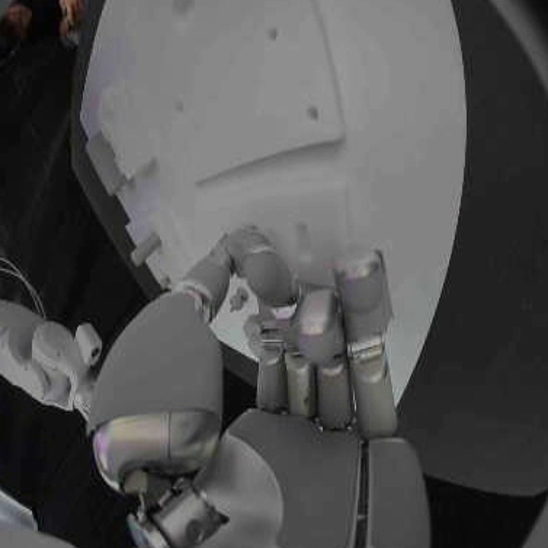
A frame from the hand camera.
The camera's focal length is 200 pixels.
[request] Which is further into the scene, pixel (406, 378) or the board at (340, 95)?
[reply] pixel (406, 378)
